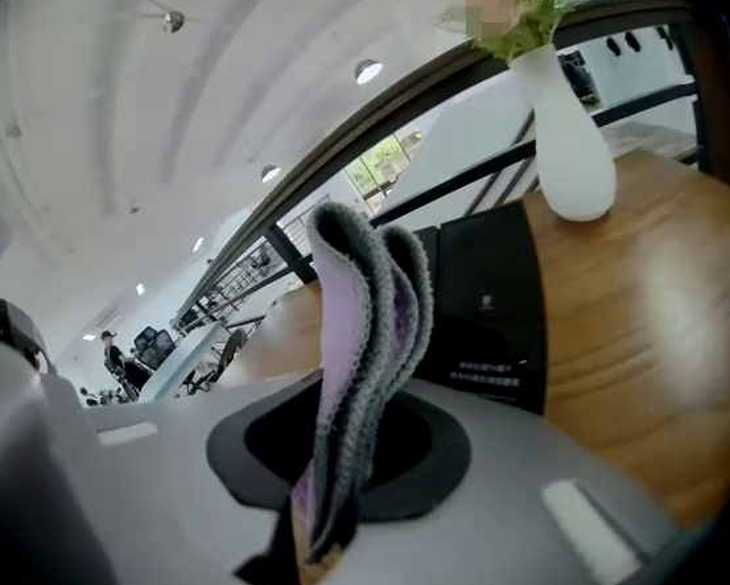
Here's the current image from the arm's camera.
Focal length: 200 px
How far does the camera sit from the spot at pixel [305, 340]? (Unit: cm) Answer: The estimated depth of the spot at pixel [305, 340] from the camera is 42.8 centimeters.
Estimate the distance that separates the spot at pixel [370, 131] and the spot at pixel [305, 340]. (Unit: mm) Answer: Between the spot at pixel [370, 131] and the spot at pixel [305, 340], the distance is 494 millimeters.
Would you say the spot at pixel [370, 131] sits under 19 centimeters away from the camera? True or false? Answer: false
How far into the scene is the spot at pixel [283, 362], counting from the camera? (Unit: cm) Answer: Relative to the camera, the spot at pixel [283, 362] sits at a depth of 40.5 centimeters.
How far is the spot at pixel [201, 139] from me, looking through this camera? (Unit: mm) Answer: Relative to the camera, the spot at pixel [201, 139] sits at a depth of 2899 millimeters.
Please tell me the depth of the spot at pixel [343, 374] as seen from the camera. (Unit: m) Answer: The spot at pixel [343, 374] is at a depth of 0.072 meters.
